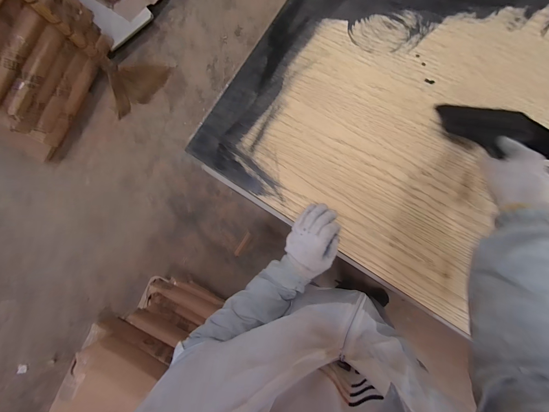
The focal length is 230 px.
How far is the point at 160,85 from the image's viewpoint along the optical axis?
1.581 meters

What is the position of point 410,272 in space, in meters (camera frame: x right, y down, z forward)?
(0.285, 0.140, 0.484)

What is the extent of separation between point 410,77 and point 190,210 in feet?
4.463

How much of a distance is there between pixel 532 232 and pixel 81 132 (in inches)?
85.40

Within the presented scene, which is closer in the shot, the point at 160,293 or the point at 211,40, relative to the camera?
the point at 160,293

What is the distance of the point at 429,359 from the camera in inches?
50.24

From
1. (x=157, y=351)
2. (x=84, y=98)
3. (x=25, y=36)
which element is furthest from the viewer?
(x=84, y=98)

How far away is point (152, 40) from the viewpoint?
1.655 meters

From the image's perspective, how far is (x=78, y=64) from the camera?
1.424 meters

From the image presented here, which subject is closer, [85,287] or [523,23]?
[523,23]

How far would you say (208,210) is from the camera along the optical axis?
1.524 m

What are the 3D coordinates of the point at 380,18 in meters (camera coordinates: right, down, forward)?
(0.255, -0.453, 0.556)

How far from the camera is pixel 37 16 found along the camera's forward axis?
1.155 metres

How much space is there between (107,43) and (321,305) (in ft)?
6.865

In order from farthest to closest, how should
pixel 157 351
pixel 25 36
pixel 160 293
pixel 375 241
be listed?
pixel 25 36
pixel 160 293
pixel 157 351
pixel 375 241

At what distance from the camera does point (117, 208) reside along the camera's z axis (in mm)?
1469

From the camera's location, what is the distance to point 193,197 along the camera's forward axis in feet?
5.043

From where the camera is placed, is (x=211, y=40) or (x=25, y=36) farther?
(x=211, y=40)

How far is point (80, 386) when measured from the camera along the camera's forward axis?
1.979 feet

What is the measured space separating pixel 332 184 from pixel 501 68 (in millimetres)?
450

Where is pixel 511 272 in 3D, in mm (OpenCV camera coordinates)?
(337, 95, 328)

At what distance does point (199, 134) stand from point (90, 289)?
1.458 metres

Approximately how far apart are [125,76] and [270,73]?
1456 mm
